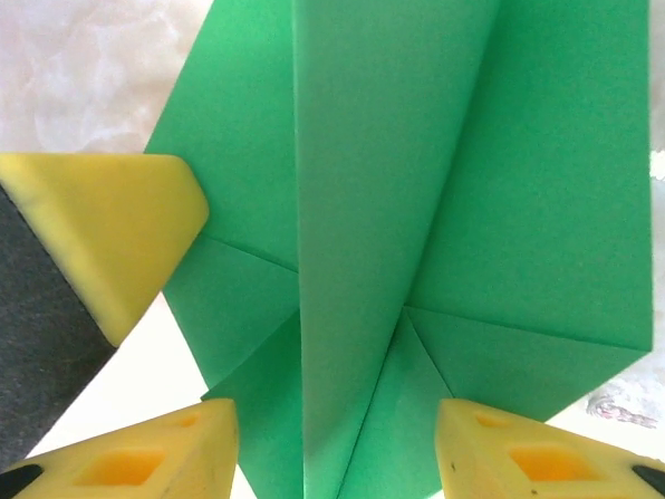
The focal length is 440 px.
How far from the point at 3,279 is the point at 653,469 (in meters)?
0.092

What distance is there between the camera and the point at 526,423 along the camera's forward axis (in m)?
0.076

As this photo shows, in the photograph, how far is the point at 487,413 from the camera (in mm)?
81

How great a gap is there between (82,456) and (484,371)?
7.3 cm

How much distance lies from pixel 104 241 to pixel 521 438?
7.2cm

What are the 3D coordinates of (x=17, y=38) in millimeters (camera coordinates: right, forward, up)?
(-99, 138, 66)

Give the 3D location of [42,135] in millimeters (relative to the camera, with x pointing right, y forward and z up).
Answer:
(-94, 142, 37)

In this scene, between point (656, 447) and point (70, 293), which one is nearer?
point (70, 293)

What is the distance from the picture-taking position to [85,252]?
0.062 metres

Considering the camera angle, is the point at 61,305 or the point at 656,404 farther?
the point at 656,404

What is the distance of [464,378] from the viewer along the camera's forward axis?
0.090m

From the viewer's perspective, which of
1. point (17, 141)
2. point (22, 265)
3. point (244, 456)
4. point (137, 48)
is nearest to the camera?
point (22, 265)

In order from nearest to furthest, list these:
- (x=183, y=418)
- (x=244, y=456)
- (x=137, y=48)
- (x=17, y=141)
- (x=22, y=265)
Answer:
(x=22, y=265)
(x=183, y=418)
(x=244, y=456)
(x=137, y=48)
(x=17, y=141)

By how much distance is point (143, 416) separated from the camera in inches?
5.95

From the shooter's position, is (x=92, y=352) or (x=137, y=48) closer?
(x=92, y=352)

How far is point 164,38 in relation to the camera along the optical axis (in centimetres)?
12.0

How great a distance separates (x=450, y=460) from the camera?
0.083 m

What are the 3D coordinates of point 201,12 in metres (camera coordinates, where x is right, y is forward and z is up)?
(-0.034, 0.115, 0.062)

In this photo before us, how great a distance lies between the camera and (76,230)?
0.200 ft

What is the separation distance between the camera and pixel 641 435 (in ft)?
0.322

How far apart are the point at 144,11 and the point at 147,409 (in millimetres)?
124

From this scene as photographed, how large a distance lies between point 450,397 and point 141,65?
11.9cm
